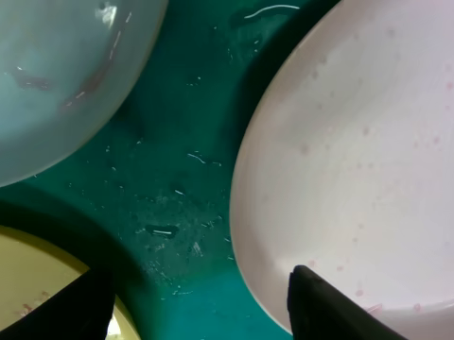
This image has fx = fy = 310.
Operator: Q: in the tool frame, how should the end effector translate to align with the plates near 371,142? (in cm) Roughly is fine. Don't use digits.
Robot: Right seven centimetres, up three centimetres
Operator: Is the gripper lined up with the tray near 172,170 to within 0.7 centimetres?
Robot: No
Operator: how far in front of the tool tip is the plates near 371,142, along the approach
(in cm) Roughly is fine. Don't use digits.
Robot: Five centimetres
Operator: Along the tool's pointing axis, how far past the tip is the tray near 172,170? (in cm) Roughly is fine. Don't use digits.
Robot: Five centimetres
